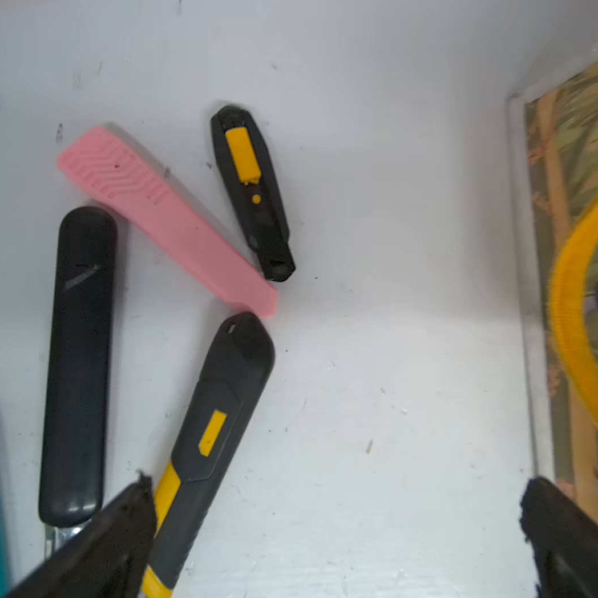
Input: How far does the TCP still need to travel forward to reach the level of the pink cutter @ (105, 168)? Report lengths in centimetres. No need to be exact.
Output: 16 centimetres forward.
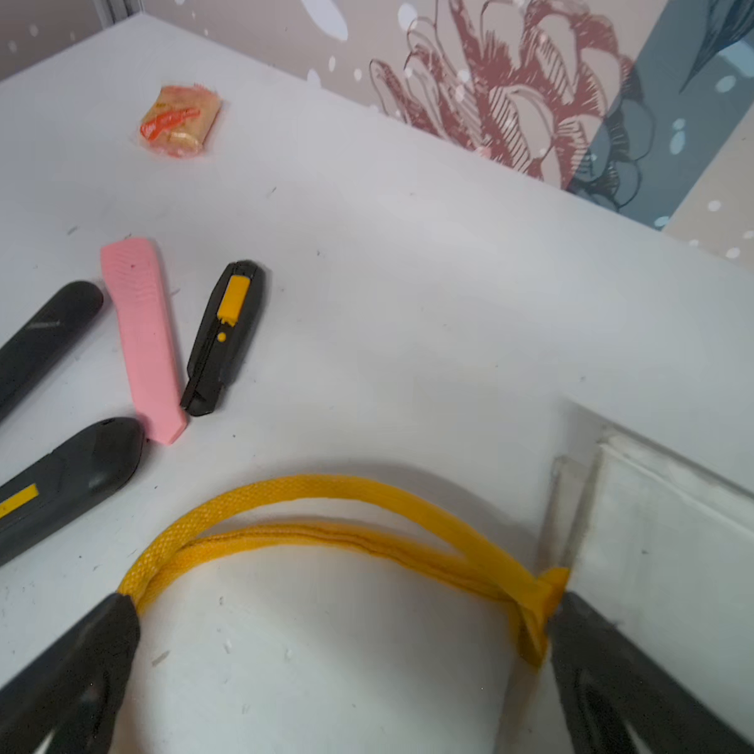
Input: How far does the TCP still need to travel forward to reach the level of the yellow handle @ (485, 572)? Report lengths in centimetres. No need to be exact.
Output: 8 centimetres forward.
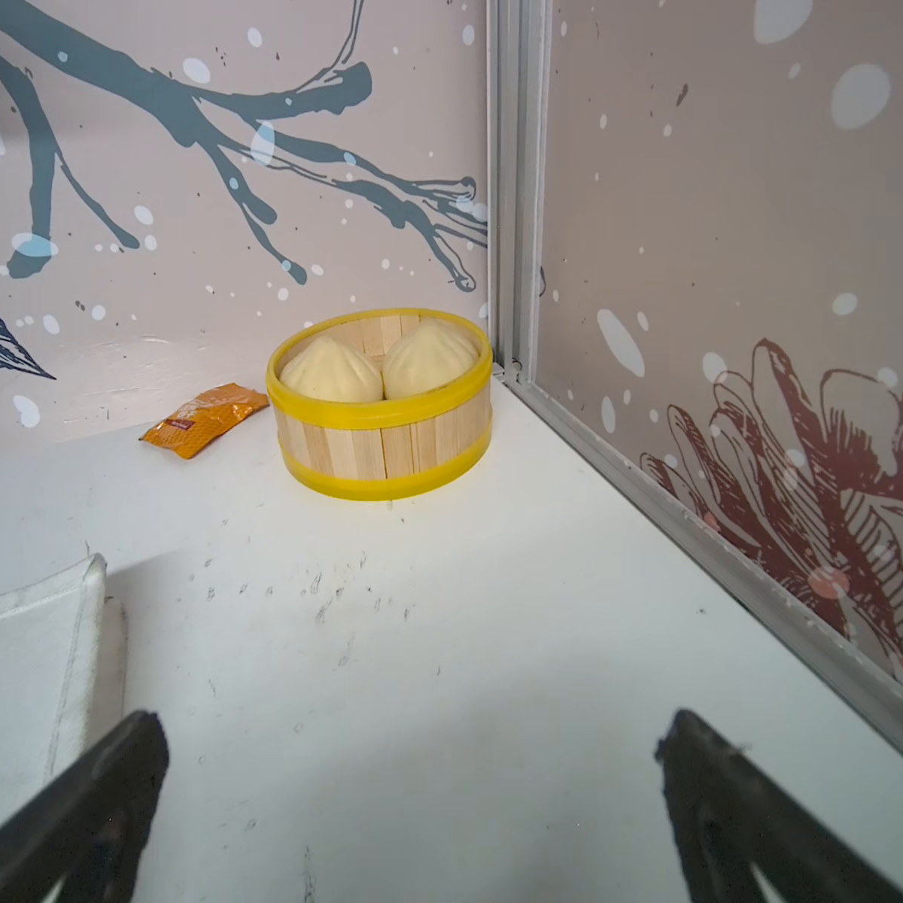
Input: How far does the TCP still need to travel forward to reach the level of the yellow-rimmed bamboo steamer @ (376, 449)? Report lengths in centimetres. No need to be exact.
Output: 23 centimetres forward.
